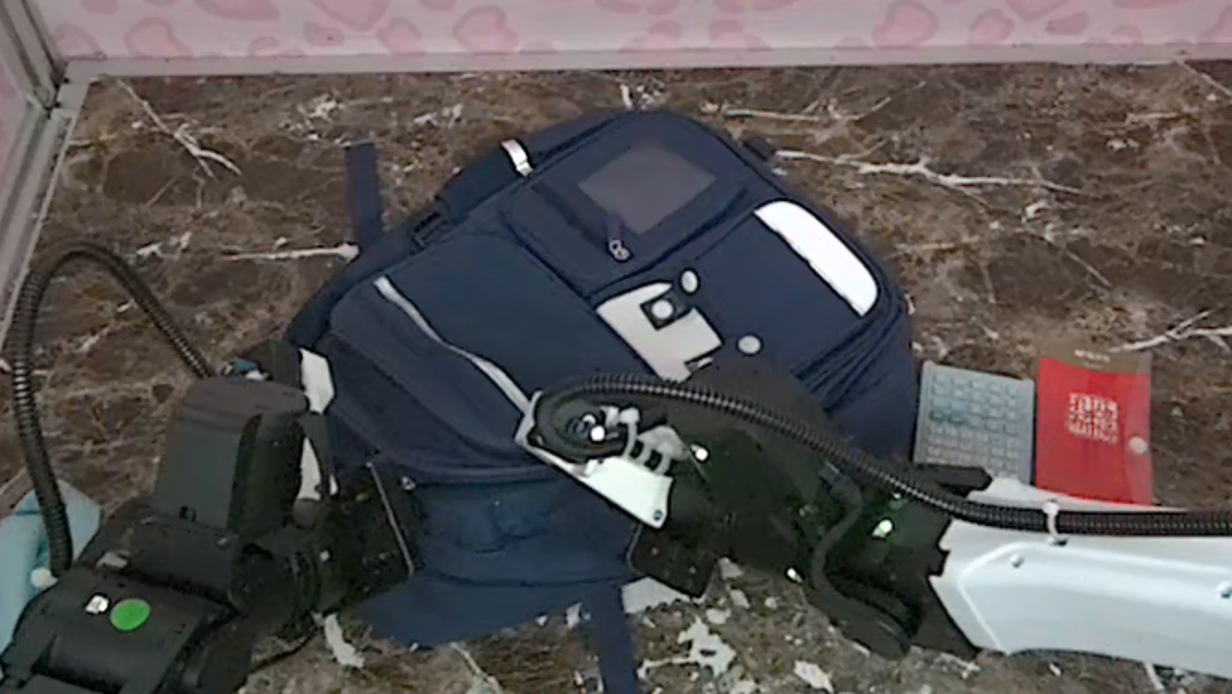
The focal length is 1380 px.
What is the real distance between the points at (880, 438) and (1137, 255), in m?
0.29
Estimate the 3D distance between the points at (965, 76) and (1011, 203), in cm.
14.8
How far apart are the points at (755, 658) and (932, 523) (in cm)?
31.5
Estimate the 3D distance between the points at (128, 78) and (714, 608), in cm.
70.6
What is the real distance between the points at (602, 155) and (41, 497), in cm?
55.6
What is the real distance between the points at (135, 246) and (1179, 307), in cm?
82.5
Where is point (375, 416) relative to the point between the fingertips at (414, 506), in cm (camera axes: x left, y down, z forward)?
3.4, -4.4, 5.8
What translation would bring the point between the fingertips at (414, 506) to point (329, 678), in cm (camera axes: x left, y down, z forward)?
6.5, 12.6, 6.5
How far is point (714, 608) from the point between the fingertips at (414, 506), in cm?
22.6
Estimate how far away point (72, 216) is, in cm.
113.6
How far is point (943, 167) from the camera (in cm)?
115.5
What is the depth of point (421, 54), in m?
1.26
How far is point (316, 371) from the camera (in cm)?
77.8
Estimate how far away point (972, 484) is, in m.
0.64
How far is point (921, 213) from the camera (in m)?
1.12
